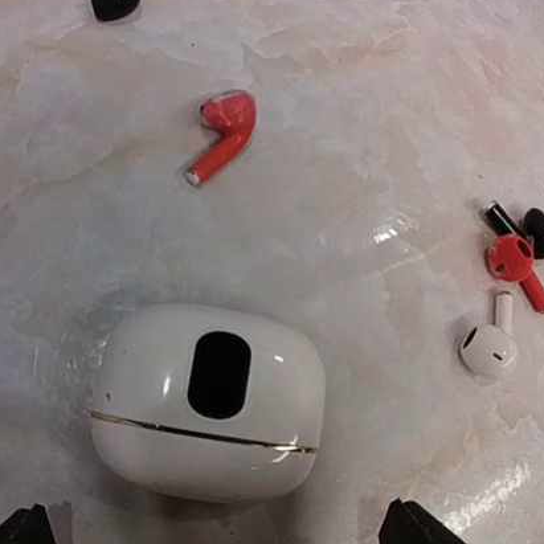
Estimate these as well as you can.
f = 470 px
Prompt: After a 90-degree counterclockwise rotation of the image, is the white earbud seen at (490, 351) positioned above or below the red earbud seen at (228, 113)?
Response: above

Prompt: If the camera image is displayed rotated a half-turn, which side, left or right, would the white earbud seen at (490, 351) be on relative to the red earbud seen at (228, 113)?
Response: left

